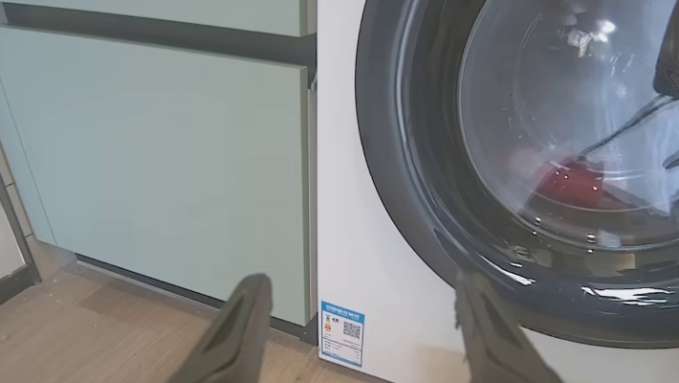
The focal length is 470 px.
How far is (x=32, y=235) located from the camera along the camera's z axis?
0.975 m

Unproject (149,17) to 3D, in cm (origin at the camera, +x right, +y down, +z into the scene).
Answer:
(-22.5, -20.6, 59.5)

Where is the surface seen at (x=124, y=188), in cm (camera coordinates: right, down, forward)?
(-32.9, -0.5, 75.3)

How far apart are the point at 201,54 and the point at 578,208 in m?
0.449

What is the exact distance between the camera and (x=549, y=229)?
19.12 inches

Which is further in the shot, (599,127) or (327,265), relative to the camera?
(327,265)

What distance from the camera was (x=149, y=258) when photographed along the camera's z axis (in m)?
0.811

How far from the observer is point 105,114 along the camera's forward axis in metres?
0.698

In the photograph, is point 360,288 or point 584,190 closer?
point 584,190

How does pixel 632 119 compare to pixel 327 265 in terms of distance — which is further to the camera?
pixel 327 265

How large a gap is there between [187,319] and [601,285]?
717mm

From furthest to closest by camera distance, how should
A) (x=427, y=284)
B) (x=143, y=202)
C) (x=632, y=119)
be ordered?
(x=143, y=202), (x=427, y=284), (x=632, y=119)

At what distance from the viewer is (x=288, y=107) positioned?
54.9 cm

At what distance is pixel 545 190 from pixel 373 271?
235 mm

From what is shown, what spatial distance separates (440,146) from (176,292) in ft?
1.973

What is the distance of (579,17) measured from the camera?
1.302 feet

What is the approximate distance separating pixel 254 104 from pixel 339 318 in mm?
316

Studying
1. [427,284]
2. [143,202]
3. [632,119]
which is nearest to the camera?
[632,119]

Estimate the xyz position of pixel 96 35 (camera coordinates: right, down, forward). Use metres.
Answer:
(-0.313, -0.200, 0.646)

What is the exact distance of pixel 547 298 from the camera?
46.8 centimetres

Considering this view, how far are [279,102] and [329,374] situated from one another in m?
0.442

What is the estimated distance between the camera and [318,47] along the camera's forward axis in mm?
491

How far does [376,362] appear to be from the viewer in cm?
68.1
